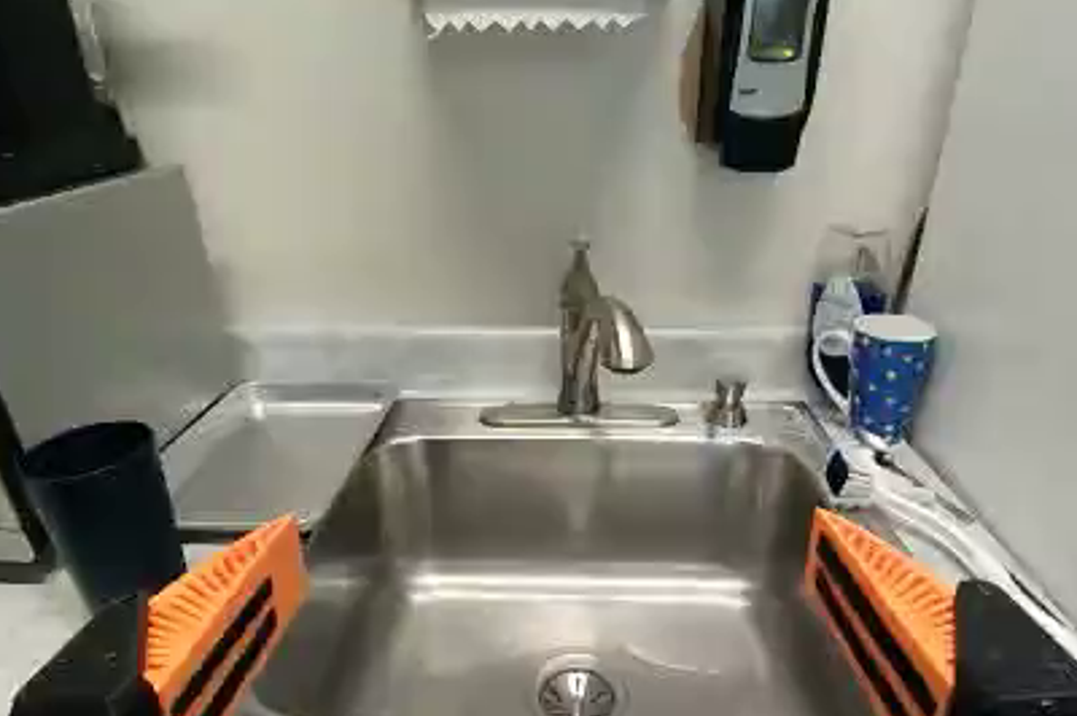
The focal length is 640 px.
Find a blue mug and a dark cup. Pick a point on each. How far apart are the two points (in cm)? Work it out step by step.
Blue mug: pixel (887, 345), depth: about 73.6 cm
Dark cup: pixel (98, 480), depth: about 45.6 cm
Gap in the image plane: about 71.7 cm
Depth gap = 73.6 - 45.6 = 28.0 cm
Distance = sqrt(gap in the image plane^2 + depth gap^2) = sqrt(71.7^2 + 28.0^2) = 77.0 cm
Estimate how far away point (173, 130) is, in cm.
81.6
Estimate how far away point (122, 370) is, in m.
0.652
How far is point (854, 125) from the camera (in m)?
0.791
